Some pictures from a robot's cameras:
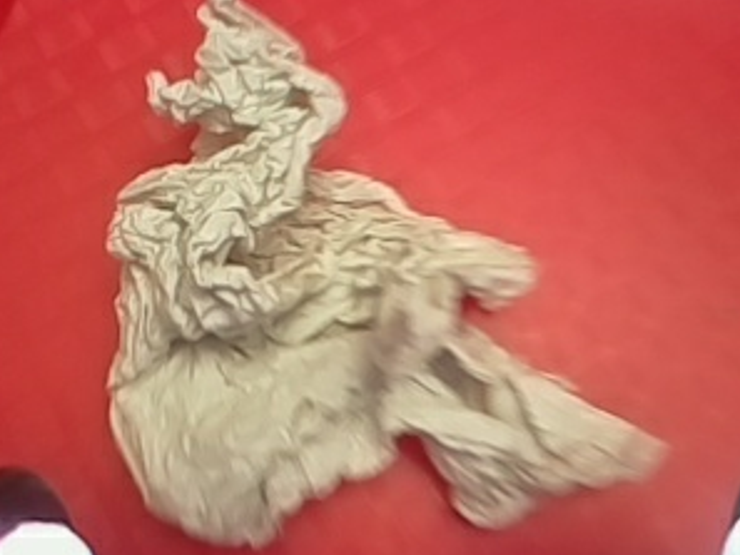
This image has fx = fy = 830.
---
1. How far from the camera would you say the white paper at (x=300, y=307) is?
about 4.6 inches
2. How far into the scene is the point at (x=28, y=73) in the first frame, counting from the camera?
about 5.4 inches
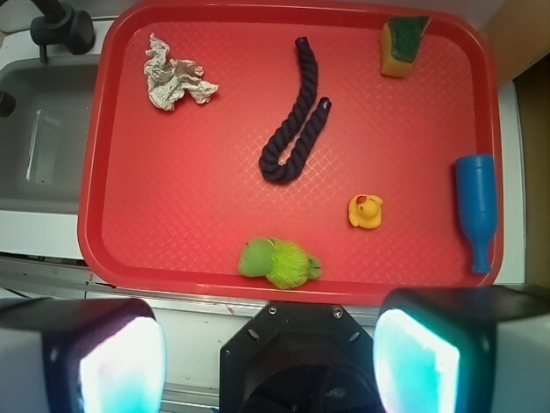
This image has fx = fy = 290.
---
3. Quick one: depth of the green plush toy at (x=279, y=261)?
about 10.0 inches
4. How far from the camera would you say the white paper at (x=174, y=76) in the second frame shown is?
about 11.2 inches
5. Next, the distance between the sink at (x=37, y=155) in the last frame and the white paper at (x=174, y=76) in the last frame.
about 7.2 inches
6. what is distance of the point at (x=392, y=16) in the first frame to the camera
about 5.7 inches
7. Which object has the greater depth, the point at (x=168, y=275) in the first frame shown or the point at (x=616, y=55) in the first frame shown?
the point at (x=616, y=55) in the first frame shown
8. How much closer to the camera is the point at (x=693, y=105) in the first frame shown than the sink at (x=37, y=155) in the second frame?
6.1 inches
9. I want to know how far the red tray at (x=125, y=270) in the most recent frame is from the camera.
about 10.8 inches
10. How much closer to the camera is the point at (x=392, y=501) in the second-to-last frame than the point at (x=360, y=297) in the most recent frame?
5.7 inches
